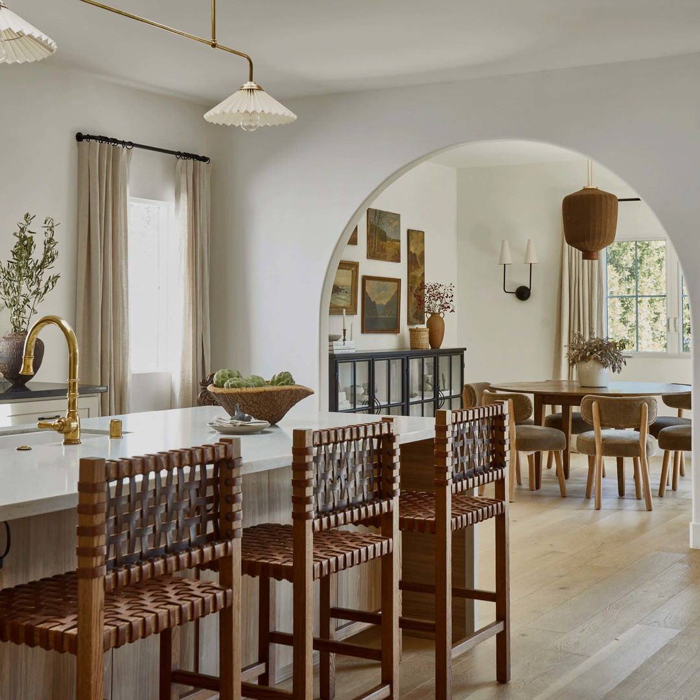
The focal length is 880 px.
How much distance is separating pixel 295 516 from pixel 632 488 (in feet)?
16.4

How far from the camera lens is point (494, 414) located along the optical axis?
297 cm

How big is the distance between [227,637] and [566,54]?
3.90m

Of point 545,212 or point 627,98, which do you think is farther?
point 545,212

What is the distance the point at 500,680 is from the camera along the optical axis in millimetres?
3006

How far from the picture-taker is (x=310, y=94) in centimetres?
577

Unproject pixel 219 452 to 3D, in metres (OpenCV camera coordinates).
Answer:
(-0.29, 0.23, 1.95)

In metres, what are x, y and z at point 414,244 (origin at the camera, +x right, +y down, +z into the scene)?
(0.59, -0.96, 8.05)

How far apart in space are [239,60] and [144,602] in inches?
149

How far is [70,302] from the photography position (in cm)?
526

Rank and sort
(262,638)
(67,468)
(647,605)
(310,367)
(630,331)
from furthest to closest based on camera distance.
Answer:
(630,331) > (310,367) > (647,605) > (262,638) > (67,468)

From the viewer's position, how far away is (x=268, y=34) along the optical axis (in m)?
4.50

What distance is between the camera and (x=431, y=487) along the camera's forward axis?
340cm

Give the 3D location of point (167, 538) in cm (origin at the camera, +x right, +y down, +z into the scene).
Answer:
(-39, 40, 187)

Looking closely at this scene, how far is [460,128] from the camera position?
5367 millimetres

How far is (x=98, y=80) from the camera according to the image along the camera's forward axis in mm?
5348

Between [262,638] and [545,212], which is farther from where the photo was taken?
[545,212]

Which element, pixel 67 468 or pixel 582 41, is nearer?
pixel 67 468

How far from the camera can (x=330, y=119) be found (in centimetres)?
575

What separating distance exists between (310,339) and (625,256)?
12.7 ft

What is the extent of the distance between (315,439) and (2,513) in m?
0.78

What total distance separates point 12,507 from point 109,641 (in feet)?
1.08

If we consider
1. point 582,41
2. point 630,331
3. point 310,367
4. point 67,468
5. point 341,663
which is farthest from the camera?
point 630,331
